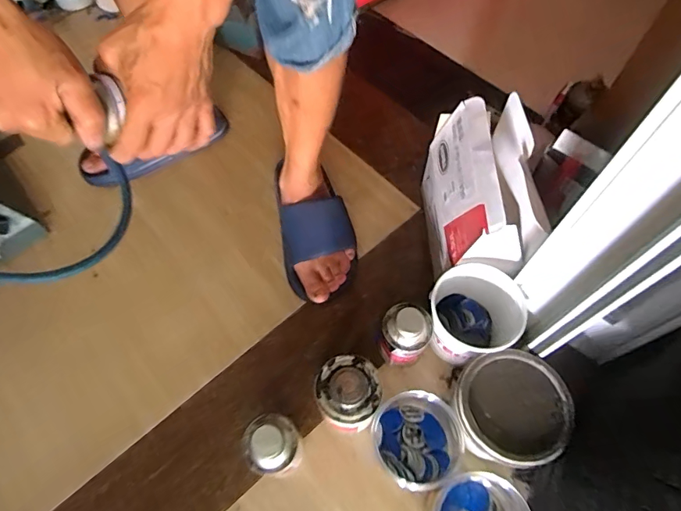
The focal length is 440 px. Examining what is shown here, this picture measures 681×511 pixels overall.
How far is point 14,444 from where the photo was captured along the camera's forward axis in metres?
0.605

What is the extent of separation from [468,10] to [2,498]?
4.363ft

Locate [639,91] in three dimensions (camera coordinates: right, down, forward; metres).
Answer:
(0.387, -0.214, 0.581)

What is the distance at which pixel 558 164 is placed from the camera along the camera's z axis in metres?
0.592

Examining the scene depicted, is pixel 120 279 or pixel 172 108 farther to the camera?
pixel 120 279

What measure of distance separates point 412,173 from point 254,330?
1.368ft

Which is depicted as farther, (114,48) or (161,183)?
(161,183)

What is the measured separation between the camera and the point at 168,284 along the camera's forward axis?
2.354 feet

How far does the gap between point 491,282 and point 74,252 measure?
0.700m

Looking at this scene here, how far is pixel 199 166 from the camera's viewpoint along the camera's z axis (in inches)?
32.56

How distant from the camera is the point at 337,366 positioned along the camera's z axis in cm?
55.5

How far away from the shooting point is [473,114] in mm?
596

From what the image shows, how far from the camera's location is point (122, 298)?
707mm

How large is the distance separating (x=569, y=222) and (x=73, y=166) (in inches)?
33.89

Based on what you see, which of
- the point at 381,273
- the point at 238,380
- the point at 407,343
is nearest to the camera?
the point at 407,343

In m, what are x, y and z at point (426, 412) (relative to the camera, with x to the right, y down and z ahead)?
(0.117, 0.216, 0.604)

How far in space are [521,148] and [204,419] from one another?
56.9 centimetres

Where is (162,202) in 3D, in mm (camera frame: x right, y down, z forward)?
(-328, -97, 796)

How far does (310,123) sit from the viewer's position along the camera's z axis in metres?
0.567

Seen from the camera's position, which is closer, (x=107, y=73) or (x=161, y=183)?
(x=107, y=73)

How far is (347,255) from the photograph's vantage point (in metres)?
0.693

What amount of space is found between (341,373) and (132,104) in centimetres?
36.7

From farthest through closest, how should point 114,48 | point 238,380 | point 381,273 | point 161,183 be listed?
point 161,183 → point 381,273 → point 238,380 → point 114,48
